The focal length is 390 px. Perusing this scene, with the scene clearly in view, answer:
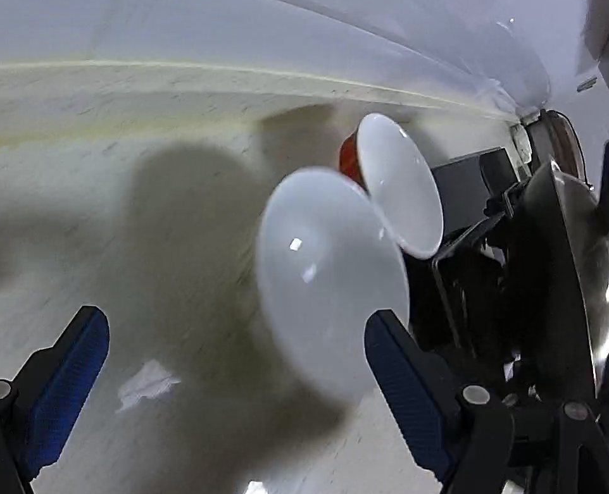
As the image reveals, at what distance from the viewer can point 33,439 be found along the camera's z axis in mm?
57

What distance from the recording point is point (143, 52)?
16.0 centimetres

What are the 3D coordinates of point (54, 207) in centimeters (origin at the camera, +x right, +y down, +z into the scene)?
(-11.3, -1.6, 15.2)

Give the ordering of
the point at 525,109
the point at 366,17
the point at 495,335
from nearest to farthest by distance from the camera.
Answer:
the point at 366,17 → the point at 495,335 → the point at 525,109

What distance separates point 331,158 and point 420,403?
256 mm

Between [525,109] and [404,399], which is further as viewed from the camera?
[525,109]

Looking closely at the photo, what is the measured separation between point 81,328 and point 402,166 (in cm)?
27.7

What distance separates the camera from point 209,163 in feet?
0.737

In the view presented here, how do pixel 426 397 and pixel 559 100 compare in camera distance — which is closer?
pixel 426 397

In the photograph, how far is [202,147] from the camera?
22.4 cm

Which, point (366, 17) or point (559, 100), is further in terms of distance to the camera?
point (559, 100)

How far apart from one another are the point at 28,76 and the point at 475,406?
0.618ft

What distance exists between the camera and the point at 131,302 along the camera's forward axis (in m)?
0.170

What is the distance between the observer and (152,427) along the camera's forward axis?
15.9cm

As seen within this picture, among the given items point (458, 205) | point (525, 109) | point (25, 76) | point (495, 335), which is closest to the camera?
point (25, 76)

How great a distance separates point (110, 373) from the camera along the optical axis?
153 millimetres

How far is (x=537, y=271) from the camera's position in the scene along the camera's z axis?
12.39 inches

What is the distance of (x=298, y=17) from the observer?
191 millimetres

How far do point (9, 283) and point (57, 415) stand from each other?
0.094 m

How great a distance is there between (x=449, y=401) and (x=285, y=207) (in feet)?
0.422

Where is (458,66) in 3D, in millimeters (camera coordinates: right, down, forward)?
(187, -200, 396)

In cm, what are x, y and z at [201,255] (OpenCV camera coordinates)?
(-5.5, 0.5, 20.4)

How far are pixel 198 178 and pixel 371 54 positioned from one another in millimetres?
172
